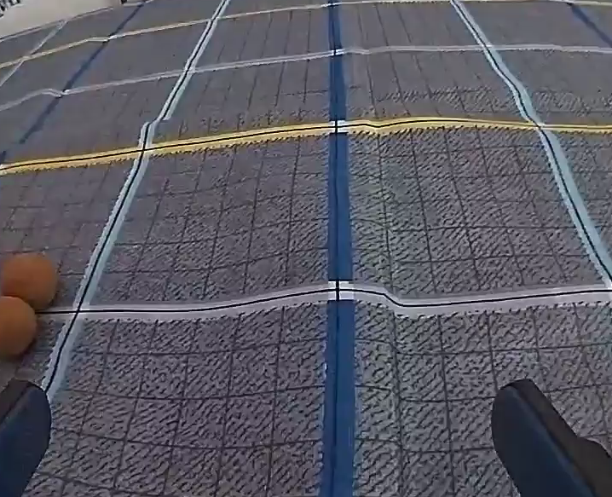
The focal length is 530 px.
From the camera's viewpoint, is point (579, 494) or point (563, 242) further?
point (563, 242)

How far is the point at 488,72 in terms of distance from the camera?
0.996 ft

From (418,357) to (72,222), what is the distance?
8.82 inches

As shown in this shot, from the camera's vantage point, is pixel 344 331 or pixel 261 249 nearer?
pixel 344 331

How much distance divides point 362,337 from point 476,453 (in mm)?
58

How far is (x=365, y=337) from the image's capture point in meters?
0.174

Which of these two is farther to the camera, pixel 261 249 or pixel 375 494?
pixel 261 249

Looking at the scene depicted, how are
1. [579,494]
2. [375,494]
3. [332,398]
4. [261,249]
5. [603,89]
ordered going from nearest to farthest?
1. [579,494]
2. [375,494]
3. [332,398]
4. [261,249]
5. [603,89]

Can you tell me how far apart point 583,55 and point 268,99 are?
218 mm

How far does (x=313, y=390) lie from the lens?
0.163 meters

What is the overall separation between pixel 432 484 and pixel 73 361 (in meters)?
0.151

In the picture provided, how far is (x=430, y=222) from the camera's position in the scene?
210 mm

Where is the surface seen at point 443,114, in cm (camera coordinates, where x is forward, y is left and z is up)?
(27.4, -7.6, 7.2)

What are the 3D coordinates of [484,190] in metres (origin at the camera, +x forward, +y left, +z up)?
(0.216, -0.077, 0.024)

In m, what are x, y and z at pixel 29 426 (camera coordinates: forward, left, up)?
(0.087, 0.053, -0.035)

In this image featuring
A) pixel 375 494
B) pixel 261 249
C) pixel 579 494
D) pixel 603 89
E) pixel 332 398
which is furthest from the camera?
pixel 603 89

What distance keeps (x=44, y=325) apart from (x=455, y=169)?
0.673ft

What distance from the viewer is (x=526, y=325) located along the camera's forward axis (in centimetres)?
16.0

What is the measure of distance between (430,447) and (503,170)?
0.449ft

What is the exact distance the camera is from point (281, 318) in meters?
0.192

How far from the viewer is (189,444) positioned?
0.521 feet

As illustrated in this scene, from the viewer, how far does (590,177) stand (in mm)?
204

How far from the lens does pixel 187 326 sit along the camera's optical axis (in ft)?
0.663
